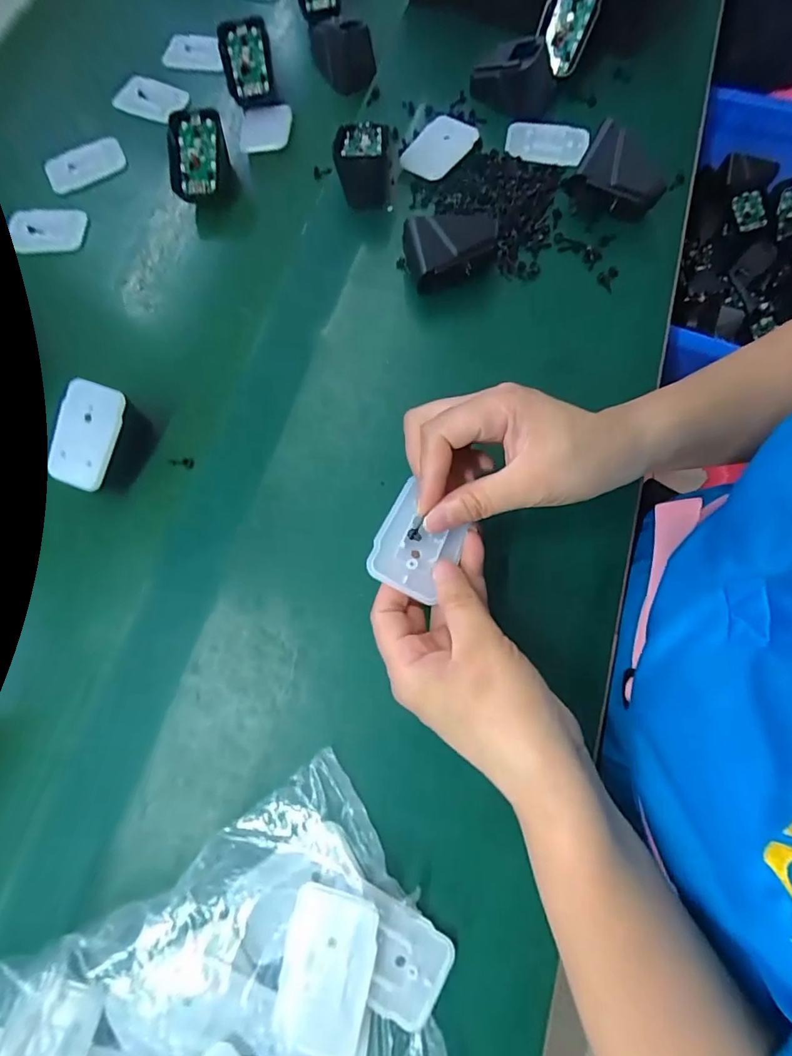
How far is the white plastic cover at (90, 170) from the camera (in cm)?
43.1
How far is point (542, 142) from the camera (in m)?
0.410
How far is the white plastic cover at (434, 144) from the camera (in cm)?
40.4
